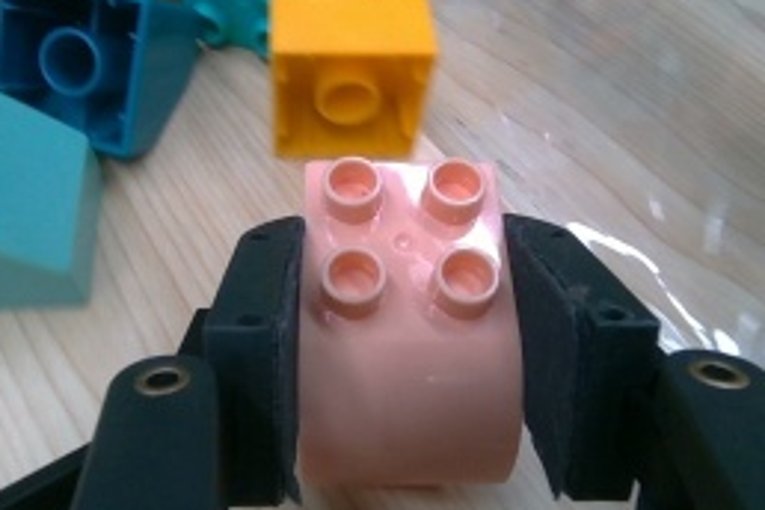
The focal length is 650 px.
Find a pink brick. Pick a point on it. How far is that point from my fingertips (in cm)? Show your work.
Where the fingertips would meet: pixel (399, 260), depth ≈ 11.2 cm
Pink brick: pixel (407, 357), depth ≈ 7.9 cm
Forward = object depth − fingertip depth = 7.9 − 11.2 = -3.3 cm
Right of the fingertips ≈ -0.2 cm
Down from the fingertips ≈ 1.0 cm
Straight-line distance = √(forward² + right² + down²) = √((-3.3)² + (-0.2)² + 1.0²) = 3.5 cm
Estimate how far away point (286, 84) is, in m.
0.127
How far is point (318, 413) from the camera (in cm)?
7.9
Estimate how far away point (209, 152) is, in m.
0.144
